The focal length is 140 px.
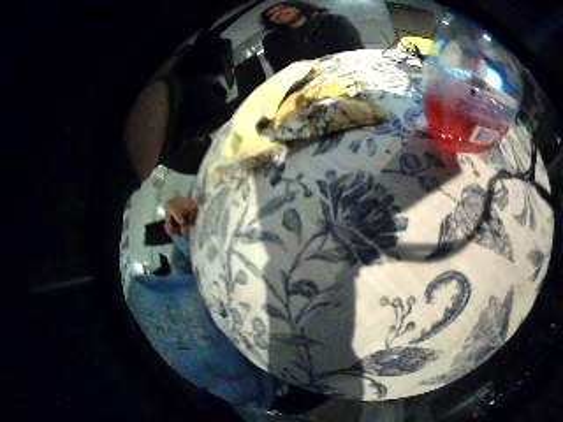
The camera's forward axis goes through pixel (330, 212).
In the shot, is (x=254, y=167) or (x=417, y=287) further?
(x=254, y=167)

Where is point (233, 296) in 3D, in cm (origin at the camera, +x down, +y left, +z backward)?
(10.3, 11.9, -13.1)

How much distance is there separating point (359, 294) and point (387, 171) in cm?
10.8

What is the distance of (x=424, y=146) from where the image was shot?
0.383 feet

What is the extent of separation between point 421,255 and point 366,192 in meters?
0.070

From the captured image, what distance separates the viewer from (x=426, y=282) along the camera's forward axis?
0.277ft

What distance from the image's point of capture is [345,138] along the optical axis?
150 millimetres

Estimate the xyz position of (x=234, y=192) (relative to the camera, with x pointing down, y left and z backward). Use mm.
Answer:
(-30, 143, -186)

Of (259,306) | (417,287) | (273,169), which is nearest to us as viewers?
(417,287)

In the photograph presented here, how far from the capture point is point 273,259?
5.09 inches

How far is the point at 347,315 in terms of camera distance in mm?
93

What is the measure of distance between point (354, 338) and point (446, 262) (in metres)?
0.093

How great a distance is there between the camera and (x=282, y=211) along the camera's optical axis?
143mm

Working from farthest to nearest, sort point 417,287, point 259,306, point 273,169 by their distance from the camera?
point 273,169 → point 259,306 → point 417,287

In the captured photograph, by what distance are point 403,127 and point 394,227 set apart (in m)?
0.116

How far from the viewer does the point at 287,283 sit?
4.60 inches

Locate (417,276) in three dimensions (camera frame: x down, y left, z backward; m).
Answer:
(0.048, -0.066, -0.088)

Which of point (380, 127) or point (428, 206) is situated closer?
point (428, 206)

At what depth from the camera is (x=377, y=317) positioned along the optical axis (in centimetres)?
8.7

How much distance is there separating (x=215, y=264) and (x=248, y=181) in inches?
5.19

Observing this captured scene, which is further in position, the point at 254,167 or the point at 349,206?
the point at 254,167

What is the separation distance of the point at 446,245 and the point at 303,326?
0.137 metres

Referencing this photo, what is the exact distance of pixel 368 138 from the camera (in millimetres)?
141
